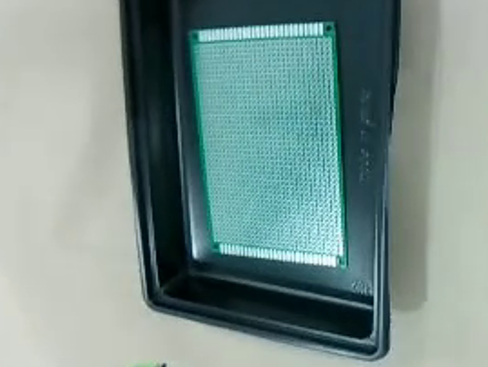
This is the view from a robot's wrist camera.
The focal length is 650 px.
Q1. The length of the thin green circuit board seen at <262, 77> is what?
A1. 12.0 cm end to end.

